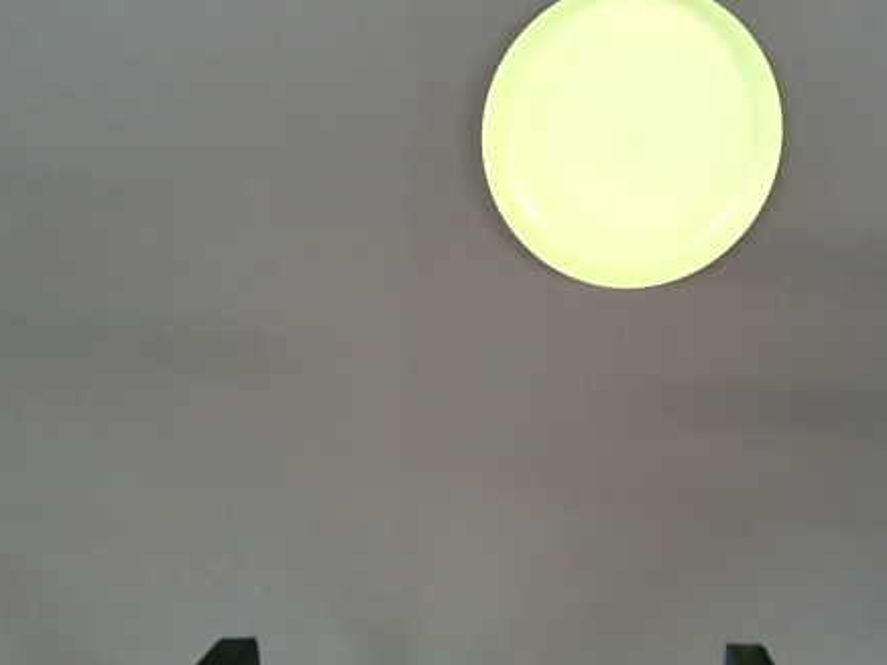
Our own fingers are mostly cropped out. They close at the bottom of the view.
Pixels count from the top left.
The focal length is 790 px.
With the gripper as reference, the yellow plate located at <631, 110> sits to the right.
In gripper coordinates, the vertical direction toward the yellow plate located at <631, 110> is up.
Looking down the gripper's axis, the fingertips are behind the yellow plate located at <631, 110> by 35 cm.
